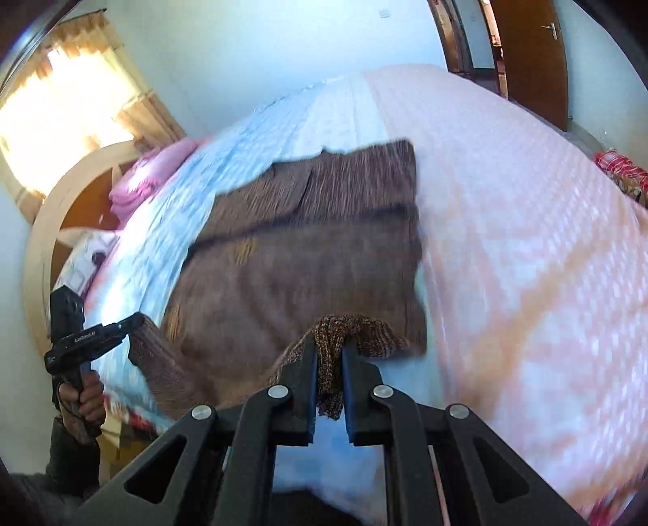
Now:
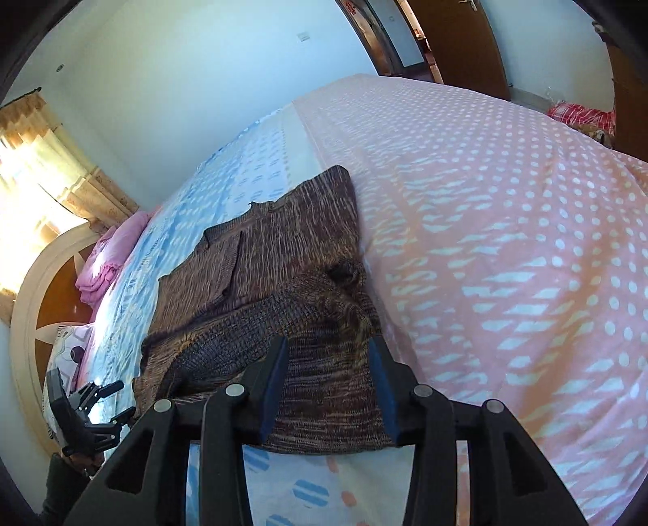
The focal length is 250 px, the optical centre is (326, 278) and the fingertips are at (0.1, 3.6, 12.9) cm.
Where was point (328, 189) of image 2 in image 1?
[395, 155]
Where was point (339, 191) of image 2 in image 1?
[404, 158]
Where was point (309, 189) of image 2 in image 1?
[379, 151]
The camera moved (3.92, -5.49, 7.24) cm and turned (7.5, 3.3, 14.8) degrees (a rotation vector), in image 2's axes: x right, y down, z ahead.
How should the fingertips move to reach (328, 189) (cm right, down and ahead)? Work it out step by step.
Match in image 1: (395, 155)
Lens distortion: too large to triangulate
Depth: about 30.7 cm
Right of the camera: about 0.2 cm
Down from the camera: about -11.4 cm
Offset = (right, down, depth) - fingertips = (0.2, -11.4, 30.7) - (0.1, 3.6, 12.9) = (0.1, -15.0, 17.8) cm
Between the fingers? no
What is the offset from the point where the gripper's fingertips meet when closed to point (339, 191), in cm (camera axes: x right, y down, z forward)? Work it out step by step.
Match in image 1: (404, 158)
Lens distortion: too large to triangulate
Depth: about 29.4 cm
Right of the camera: about 1.6 cm
Down from the camera: about -10.8 cm
Offset = (right, down, depth) - fingertips = (1.6, -10.8, 29.4) - (0.1, 3.6, 12.9) = (1.5, -14.4, 16.5) cm
Between the fingers? no
